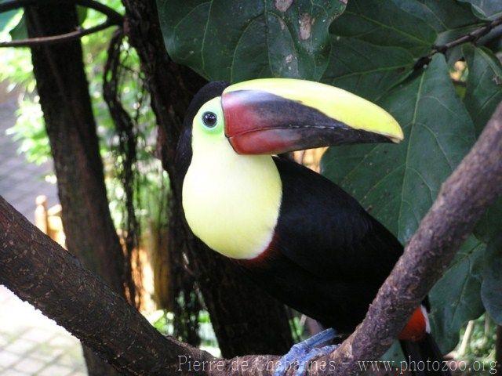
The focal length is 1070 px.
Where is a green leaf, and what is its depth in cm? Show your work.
Location: (408, 160)
Edge pixels: (370, 211), (450, 80)
Span in pixels = sqrt((450 - 370)^2 + (211 - 80)^2) = 153 px
Physical span: about 14.0 cm
Distance from the camera = focal length * physical span / span in pixels = 1070 * 14.0 / 153 = 97.9 cm
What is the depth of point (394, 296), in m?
0.730
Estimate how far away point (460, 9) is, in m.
0.985
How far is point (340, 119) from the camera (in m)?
0.824
